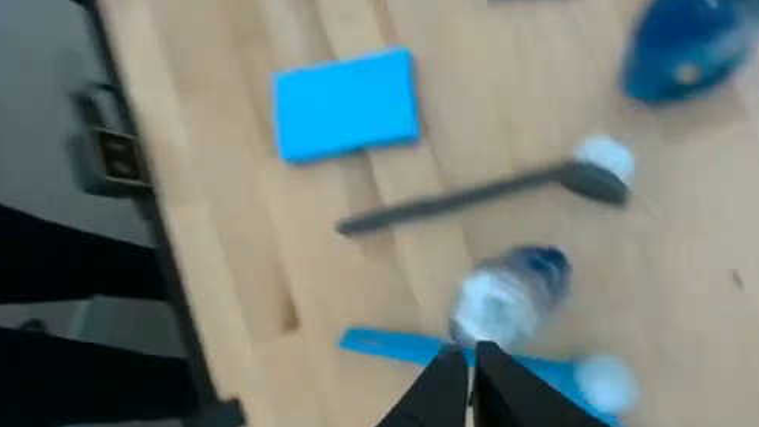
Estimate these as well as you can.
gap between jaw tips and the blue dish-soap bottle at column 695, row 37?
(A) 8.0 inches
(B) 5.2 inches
(A)
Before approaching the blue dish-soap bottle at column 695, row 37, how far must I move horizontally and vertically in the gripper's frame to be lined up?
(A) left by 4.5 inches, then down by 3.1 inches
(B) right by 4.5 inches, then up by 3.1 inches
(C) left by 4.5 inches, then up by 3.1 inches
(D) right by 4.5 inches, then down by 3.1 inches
(B)
